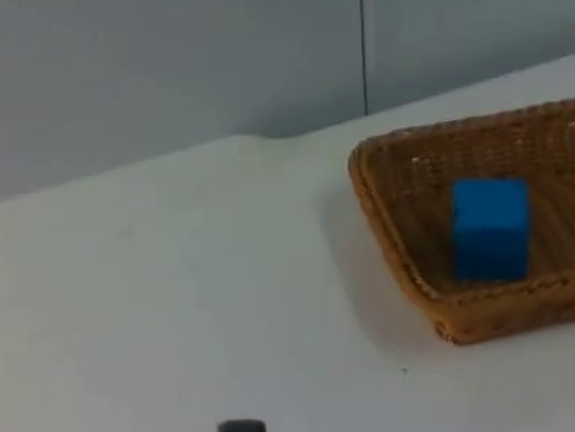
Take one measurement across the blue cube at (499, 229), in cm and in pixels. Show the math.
Actual size ~ 4.9 cm
Edges: (452, 229), (529, 229)
Apparent size = 529 - 452 = 77 px
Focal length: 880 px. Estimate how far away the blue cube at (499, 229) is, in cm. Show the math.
Distance = focal length * actual size / apparent size = 880 * 4.9 / 77 = 56.0 cm
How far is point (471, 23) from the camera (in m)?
0.828
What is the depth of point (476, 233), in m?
0.592
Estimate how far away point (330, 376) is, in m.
0.593
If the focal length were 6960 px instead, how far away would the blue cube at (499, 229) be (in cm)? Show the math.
Distance = focal length * actual size / apparent size = 6960 * 4.9 / 77 = 442.9 cm
